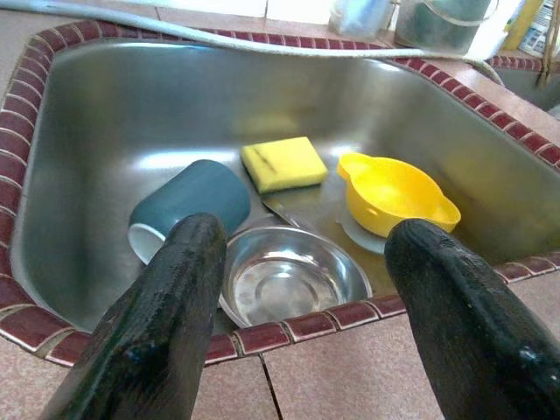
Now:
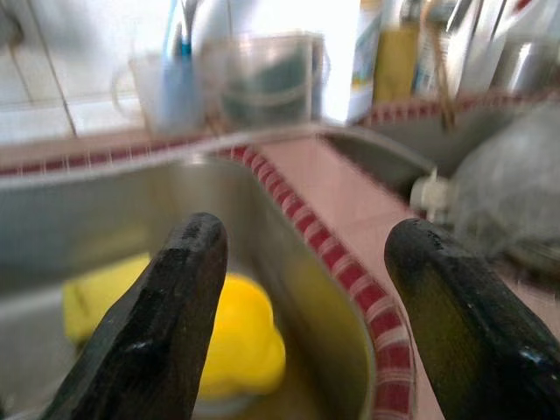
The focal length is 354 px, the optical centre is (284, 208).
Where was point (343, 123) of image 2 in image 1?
[482, 58]
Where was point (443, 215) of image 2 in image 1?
hidden
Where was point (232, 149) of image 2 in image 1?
[408, 59]
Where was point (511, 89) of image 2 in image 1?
out of view
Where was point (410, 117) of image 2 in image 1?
[520, 66]
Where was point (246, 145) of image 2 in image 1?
[421, 58]
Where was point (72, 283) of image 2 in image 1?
[250, 147]
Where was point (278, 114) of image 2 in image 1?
[454, 37]
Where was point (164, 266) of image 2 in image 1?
on the gripper
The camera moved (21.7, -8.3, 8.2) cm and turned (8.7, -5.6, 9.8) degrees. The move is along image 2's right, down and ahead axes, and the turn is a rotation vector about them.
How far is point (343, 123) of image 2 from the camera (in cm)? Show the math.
Same point in image 1: (482, 58)
Lens distortion: small
Corrected for the turn = (482, 58) rotated by (-8.7, 5.6, -9.8) degrees = (492, 78)
Disparity in x = 492 - 343 = 149 px
Pixels from centre = 492 - 284 = 208 px
Depth = (focal length × move right - pixels from centre × move ahead) / disparity = (354 × 21.7 - 208 × 8.2) / 149 = (7681.8 - 1705.6) / 149 = 5976.2 / 149 = 40.1 cm
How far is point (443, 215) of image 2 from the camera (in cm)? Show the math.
Same point in image 1: hidden, so can't triangulate
Depth ≈ 48.2 cm
